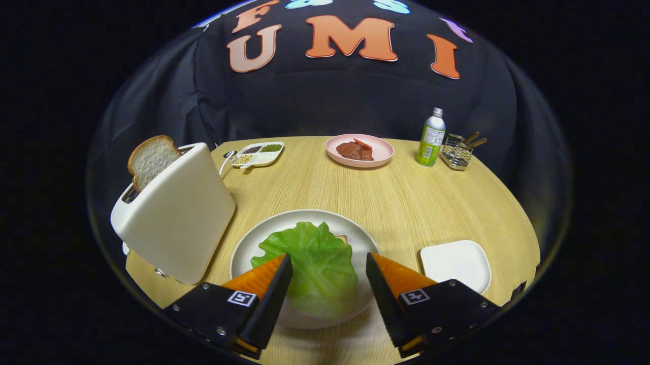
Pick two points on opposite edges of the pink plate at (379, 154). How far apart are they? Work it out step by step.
True span ≈ 20.9 cm
Edge pixels: (325, 145), (392, 156)
Apparent span = √((392 - 325)² + (156 - 145)²) = 68 px
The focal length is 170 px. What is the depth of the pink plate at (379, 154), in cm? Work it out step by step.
Distance = focal length × true span / apparent span = 170 × 20.9 / 68 = 52.2 cm
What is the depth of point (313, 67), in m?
0.499
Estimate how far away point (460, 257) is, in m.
0.183
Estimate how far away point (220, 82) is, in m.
0.557
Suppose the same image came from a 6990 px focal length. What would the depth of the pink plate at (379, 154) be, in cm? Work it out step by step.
Distance = focal length × true span / apparent span = 6990 × 20.9 / 68 = 2148.4 cm
